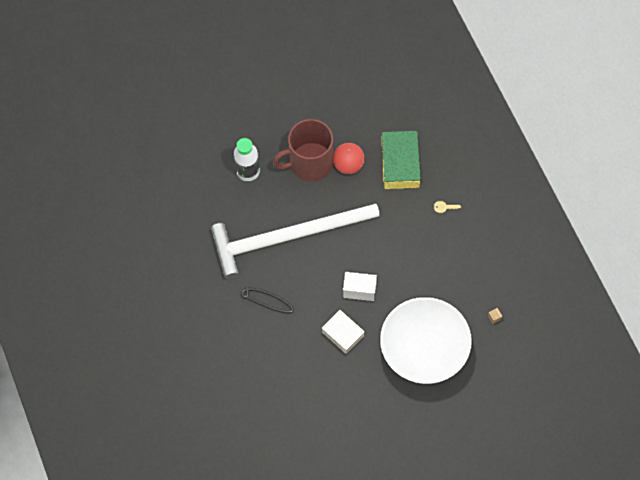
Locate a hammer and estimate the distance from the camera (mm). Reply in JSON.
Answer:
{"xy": [281, 235], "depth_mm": 2905}

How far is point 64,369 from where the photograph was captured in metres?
2.829

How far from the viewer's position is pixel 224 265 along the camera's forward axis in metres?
2.882

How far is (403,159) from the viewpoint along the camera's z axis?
2949 mm

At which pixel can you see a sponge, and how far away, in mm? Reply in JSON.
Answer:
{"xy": [400, 159], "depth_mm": 2949}

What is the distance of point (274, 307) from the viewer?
2.866m

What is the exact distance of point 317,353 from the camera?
2.833 metres

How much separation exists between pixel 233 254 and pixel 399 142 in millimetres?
405

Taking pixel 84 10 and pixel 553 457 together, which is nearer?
pixel 553 457

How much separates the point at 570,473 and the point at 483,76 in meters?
0.852

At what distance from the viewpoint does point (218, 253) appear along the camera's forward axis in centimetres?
290.2

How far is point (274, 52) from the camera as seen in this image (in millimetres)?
3097

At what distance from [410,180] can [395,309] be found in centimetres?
28.6

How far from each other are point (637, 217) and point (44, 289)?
1717 millimetres

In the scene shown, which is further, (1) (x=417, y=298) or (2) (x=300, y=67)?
(2) (x=300, y=67)

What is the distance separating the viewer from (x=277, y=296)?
113.15 inches

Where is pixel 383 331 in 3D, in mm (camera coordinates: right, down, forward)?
(120, 173, 2786)

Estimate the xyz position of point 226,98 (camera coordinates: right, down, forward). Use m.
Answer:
(-0.194, -0.294, 3.056)

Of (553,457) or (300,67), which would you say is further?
(300,67)
